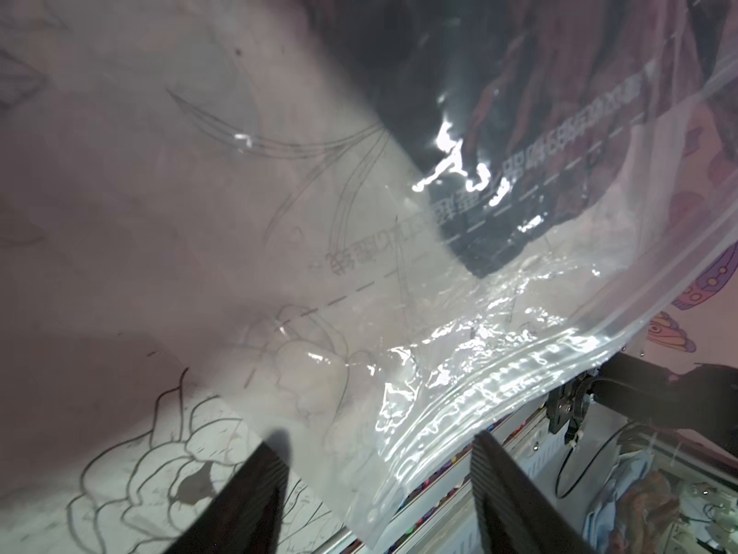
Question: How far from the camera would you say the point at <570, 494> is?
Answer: ~44.1 cm.

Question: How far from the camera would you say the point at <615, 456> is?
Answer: ~58.2 cm.

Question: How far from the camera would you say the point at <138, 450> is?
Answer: ~10.7 cm.

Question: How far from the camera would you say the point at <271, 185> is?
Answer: ~11.1 cm.

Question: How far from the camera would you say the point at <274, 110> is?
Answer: ~10.5 cm.

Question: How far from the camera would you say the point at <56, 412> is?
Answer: ~9.3 cm.

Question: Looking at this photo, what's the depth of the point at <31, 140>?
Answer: ~7.9 cm.

